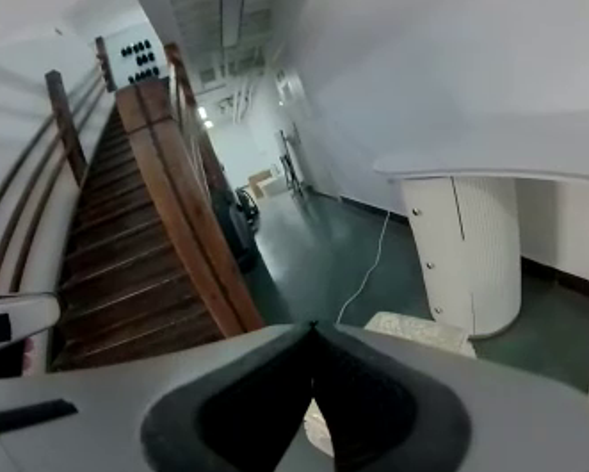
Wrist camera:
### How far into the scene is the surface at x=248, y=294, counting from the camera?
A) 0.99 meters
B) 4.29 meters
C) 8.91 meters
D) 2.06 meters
A

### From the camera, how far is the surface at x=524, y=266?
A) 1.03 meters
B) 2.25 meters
A

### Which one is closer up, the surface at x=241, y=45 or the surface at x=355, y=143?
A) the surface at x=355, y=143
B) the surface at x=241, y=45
A

